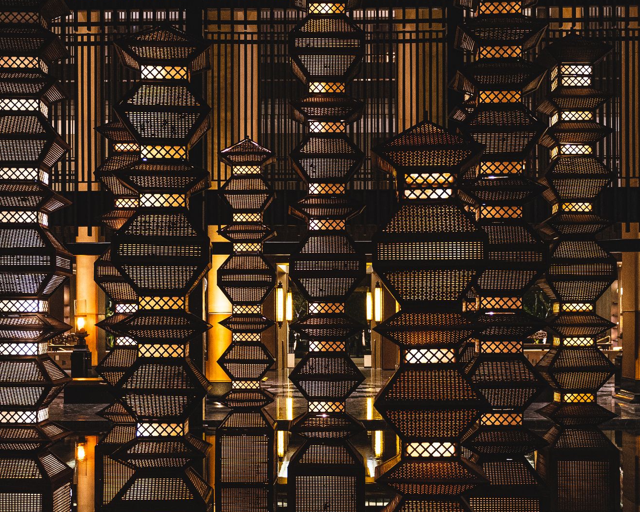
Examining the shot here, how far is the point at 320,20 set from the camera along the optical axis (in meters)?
6.87

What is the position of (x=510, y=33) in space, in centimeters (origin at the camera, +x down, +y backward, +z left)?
(-153, -667, -131)

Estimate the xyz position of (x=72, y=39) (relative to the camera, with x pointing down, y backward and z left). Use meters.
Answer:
(-2.48, -11.15, 2.84)

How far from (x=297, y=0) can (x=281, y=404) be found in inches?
289

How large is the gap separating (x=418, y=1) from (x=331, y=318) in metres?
5.09

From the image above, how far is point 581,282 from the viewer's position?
7.23 m

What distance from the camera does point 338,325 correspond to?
7.13m

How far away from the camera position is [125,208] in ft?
29.0

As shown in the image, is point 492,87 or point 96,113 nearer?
point 492,87

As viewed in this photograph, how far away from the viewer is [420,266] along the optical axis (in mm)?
5712

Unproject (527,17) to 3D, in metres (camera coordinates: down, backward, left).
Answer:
(-1.65, -6.70, -1.44)

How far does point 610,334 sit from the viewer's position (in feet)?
68.5

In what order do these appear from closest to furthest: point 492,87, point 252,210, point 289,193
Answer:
1. point 492,87
2. point 252,210
3. point 289,193

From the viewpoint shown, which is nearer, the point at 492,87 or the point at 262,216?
the point at 492,87

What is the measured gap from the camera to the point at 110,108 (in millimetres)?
11220

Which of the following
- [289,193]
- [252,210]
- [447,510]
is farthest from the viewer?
[289,193]

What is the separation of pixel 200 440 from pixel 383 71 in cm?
633

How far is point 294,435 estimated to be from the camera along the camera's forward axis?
1022 centimetres

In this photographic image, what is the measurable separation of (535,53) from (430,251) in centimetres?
601

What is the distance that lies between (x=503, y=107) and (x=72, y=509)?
3.97 meters

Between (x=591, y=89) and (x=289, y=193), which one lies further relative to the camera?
(x=289, y=193)

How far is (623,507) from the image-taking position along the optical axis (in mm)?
6866

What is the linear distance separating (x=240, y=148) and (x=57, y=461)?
314cm
